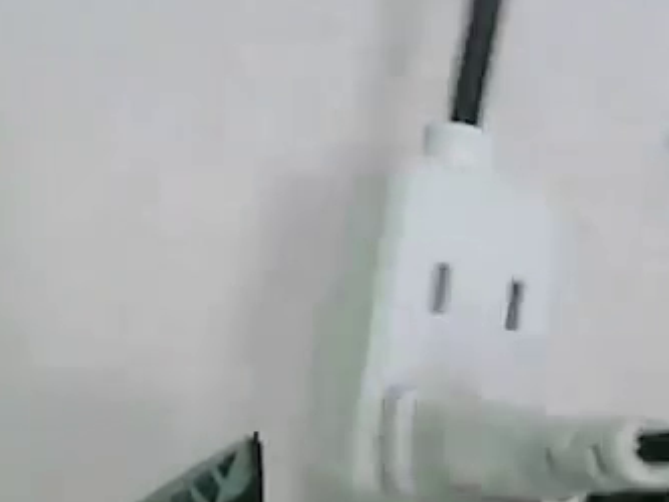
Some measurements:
Query: Can you tell how far the point at (x=448, y=81) is from the camera? No need to be exact. Say it as you would aloud.
Result: Sixteen centimetres.
Query: I'd like the distance from the camera to the point at (x=186, y=240). No need to be exact. Say it as you would aloud.
Result: Seventeen centimetres.
Query: is the camera less than 40 centimetres away from the point at (x=49, y=148)
Reply YES or NO.
Result: YES.
Query: What's the distance from my viewpoint to the point at (x=41, y=466)? No need to be exact. Say it as you would aloud.
Result: Seventeen centimetres.
